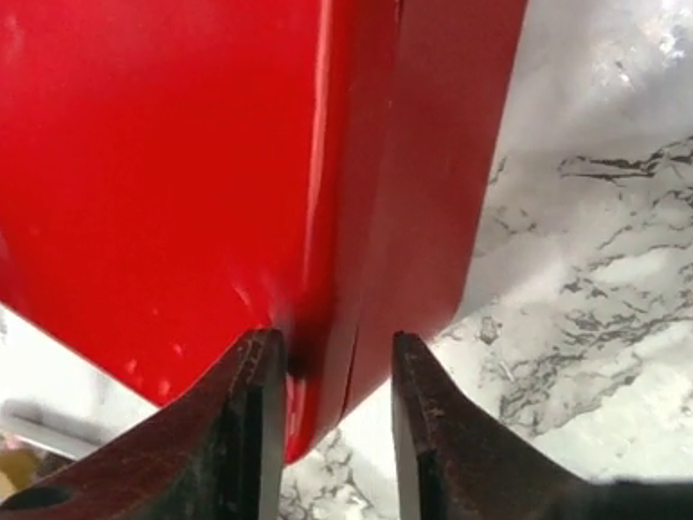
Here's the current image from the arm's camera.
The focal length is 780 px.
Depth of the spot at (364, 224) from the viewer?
13.9 centimetres
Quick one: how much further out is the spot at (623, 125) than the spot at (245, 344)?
2.8 centimetres
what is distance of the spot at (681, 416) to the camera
18.3 centimetres
